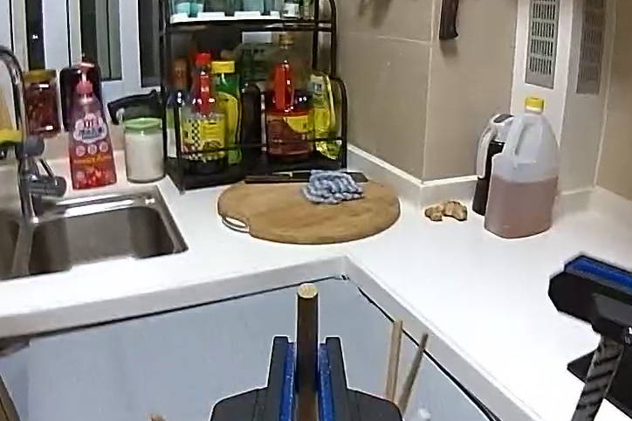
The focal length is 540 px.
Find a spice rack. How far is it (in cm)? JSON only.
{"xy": [309, 37], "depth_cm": 127.6}
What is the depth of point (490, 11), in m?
0.94
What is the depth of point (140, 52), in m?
1.25
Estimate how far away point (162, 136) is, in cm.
119.2
